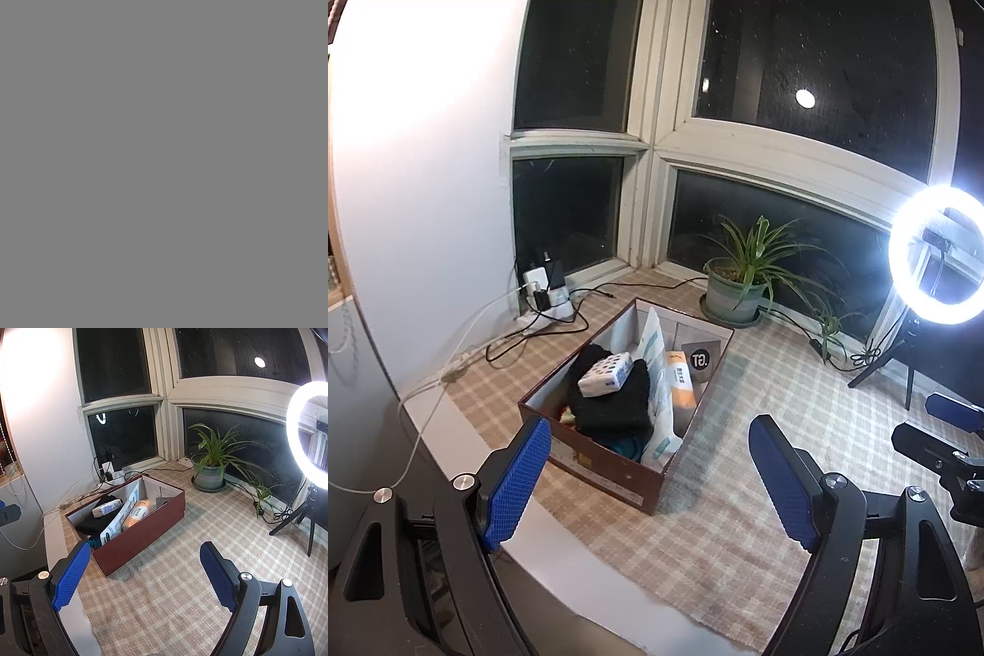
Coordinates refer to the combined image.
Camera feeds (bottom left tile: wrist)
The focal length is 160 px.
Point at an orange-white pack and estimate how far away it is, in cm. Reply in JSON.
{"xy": [137, 514], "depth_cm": 40.4}
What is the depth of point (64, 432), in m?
0.532
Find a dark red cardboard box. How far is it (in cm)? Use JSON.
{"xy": [143, 540], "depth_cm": 39.9}
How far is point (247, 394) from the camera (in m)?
0.359
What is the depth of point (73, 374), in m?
0.433
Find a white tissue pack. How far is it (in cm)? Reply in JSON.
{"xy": [107, 508], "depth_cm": 41.9}
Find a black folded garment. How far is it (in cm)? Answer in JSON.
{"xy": [94, 524], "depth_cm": 36.4}
